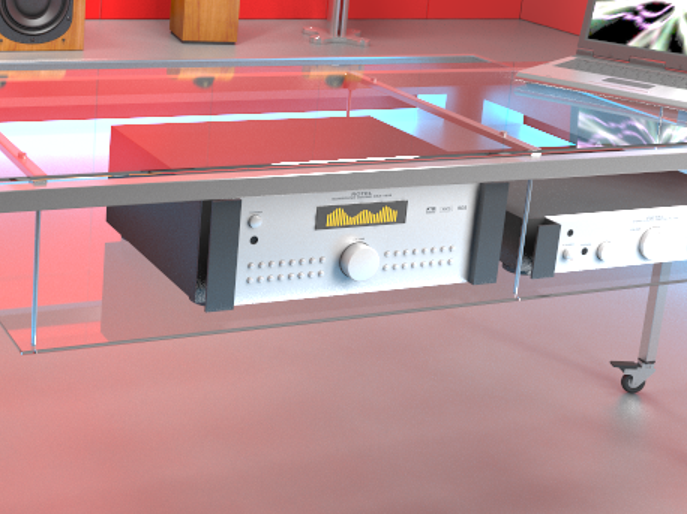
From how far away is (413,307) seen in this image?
1755 millimetres

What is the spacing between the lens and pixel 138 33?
4.84 m

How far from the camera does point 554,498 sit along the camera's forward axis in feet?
7.64

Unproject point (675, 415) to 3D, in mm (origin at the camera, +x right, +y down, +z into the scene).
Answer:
(648, 309, 2703)

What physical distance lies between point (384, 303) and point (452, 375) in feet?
3.43

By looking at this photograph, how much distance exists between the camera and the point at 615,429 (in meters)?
2.62

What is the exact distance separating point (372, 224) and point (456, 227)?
13cm

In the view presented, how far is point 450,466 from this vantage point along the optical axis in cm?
239

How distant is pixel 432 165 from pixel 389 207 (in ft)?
0.27

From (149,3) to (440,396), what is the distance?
9.62 ft

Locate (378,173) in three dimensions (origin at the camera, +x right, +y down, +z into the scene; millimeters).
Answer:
(43, -104, 1642)

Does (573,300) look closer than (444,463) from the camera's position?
No

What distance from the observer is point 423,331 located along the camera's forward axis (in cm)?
299

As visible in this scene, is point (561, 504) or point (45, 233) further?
point (561, 504)

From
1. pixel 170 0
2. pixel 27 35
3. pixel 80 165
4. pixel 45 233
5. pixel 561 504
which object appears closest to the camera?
pixel 80 165

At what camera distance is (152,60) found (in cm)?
437

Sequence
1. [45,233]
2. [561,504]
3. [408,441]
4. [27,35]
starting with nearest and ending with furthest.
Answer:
[45,233], [561,504], [408,441], [27,35]

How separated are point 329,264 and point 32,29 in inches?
115

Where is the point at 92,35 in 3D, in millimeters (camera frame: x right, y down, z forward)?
(-908, -803, 4726)

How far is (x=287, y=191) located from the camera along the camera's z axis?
5.20 feet

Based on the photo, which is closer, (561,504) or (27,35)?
(561,504)

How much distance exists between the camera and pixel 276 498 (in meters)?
2.22

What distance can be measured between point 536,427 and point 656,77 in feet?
2.38
